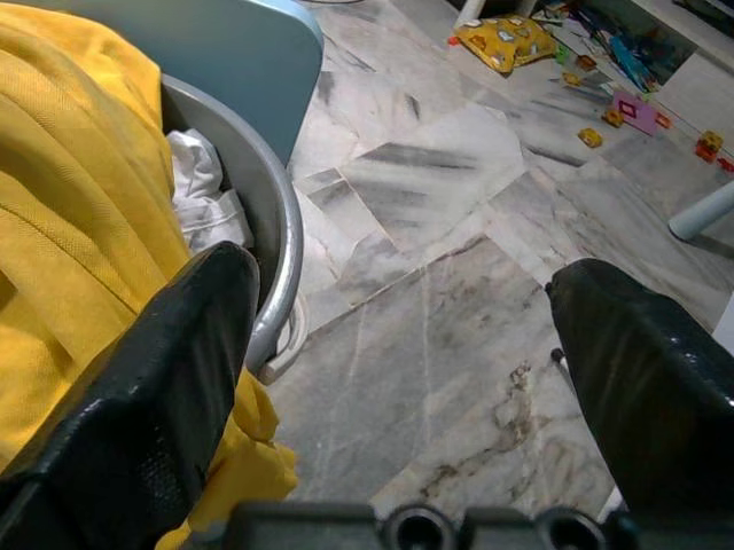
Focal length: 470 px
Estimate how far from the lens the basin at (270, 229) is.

About 36.2 centimeters from the camera.

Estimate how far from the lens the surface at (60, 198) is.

About 20.8 centimeters from the camera.

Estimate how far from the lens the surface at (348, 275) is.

About 100.8 centimeters from the camera.

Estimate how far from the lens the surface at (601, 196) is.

About 137.5 centimeters from the camera.

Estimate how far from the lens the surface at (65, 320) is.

About 18.8 centimeters from the camera.

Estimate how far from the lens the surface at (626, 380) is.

About 7.4 centimeters from the camera.

